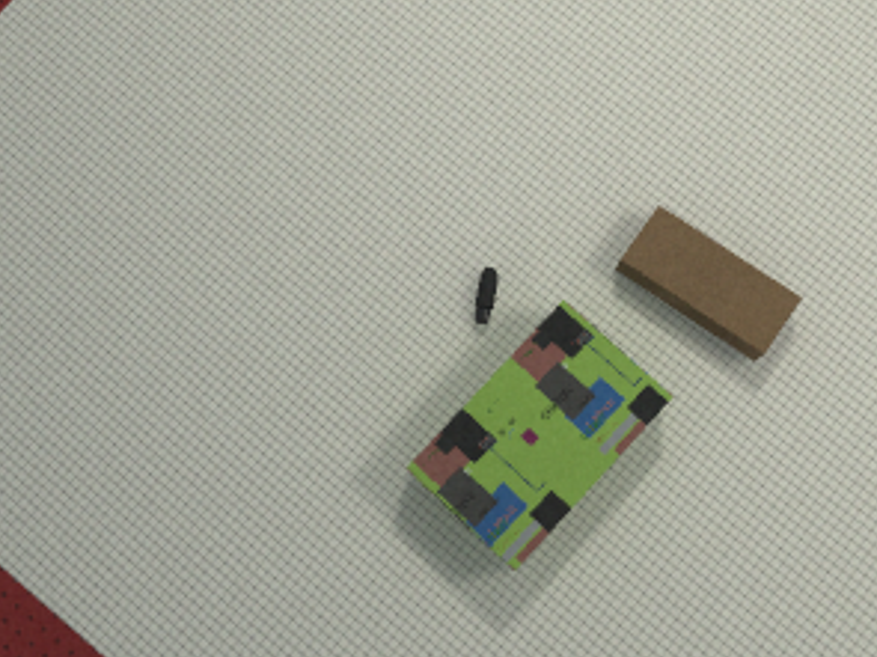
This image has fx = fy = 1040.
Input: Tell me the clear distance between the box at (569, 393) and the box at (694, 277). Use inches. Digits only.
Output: 2.4
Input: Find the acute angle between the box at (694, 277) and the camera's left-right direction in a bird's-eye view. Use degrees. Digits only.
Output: 35
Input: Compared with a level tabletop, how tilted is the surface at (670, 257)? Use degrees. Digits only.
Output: 0
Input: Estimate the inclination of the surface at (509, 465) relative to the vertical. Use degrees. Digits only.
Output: 90
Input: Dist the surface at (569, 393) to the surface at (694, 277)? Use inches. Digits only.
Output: 5.8
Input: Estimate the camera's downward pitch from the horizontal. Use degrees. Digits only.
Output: 78
